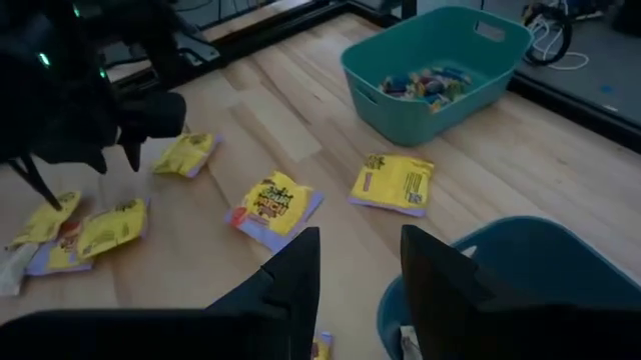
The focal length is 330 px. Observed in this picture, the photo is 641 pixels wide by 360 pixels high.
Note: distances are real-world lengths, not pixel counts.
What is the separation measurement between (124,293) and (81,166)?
25.0 cm

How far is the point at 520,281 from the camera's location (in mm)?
258

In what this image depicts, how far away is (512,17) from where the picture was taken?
85.28 inches

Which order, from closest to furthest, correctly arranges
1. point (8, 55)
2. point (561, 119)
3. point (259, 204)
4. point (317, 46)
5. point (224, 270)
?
1. point (8, 55)
2. point (224, 270)
3. point (259, 204)
4. point (561, 119)
5. point (317, 46)

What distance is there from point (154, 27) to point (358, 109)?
0.335m

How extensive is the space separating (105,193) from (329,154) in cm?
29.8

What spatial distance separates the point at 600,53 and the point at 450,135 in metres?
2.064

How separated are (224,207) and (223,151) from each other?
0.322 ft

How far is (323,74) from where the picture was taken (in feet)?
1.730

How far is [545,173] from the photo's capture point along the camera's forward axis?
33.9cm

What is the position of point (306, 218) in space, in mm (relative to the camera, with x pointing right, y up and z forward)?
(-17, -39, 347)

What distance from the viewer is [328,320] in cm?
27.6

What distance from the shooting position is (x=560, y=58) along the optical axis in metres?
1.745

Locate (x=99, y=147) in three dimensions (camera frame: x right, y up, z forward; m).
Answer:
(-0.214, 0.033, 0.308)

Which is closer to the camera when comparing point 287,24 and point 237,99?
point 237,99

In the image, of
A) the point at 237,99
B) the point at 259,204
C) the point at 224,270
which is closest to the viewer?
the point at 224,270

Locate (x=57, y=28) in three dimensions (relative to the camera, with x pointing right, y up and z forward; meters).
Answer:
(-0.214, 0.124, 0.259)

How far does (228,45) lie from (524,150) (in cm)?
52.4

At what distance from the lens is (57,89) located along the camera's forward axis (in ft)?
0.796

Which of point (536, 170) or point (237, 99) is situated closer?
point (536, 170)

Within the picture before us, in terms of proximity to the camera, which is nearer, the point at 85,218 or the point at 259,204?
the point at 259,204

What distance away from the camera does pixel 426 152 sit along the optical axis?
383 mm

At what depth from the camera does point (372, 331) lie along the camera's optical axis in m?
0.266
